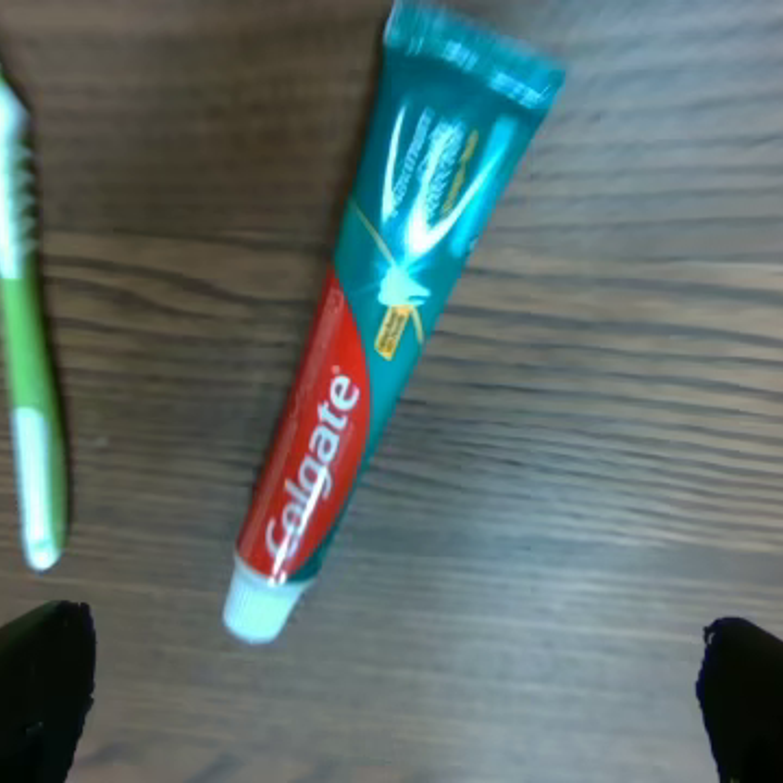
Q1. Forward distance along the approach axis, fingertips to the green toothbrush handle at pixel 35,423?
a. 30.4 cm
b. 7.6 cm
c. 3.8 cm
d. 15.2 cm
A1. b.

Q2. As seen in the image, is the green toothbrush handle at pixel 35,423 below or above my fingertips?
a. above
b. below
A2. a.

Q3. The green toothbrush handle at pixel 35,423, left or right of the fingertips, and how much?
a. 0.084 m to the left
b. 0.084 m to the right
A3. a.

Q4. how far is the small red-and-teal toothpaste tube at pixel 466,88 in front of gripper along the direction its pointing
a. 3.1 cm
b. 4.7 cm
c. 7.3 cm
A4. c.

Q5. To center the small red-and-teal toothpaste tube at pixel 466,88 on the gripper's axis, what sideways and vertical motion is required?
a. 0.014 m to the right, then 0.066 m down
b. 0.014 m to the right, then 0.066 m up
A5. b.

